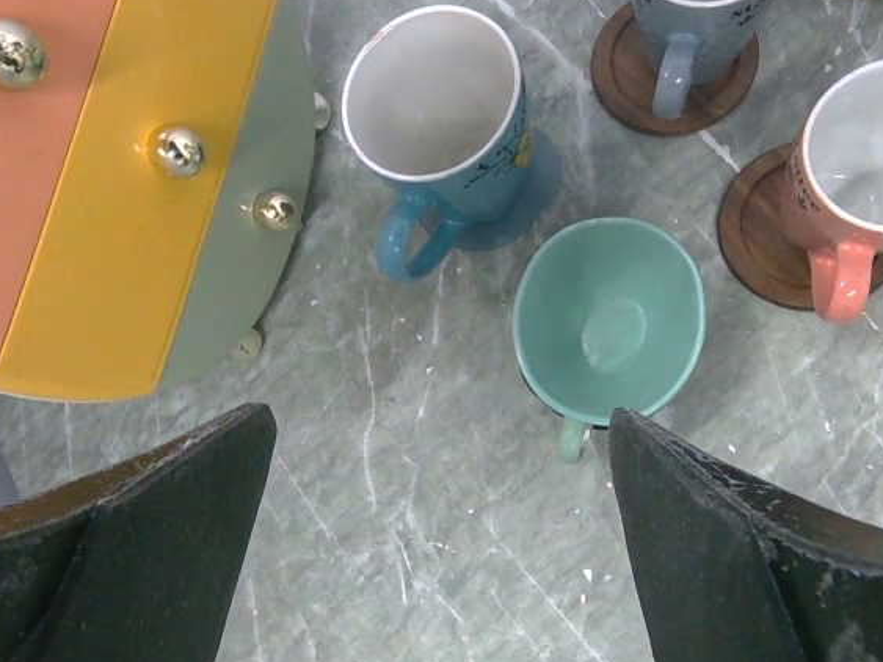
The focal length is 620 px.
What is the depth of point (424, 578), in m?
0.351
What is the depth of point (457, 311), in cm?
36.4
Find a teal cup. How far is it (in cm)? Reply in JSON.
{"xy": [609, 311], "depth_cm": 33.4}
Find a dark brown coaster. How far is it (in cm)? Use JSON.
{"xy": [623, 76], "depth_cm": 34.9}
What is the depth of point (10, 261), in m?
0.215
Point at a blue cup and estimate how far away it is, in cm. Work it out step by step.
Pixel: (435, 99)
Edges: (415, 9), (474, 248)
Size in pixels = sqrt((474 - 415)**2 + (248 - 9)**2) = 246 px
Real size ~ 13.4 cm
Distance = focal length * real size / size in pixels = 620 * 13.4 / 246 = 33.8 cm
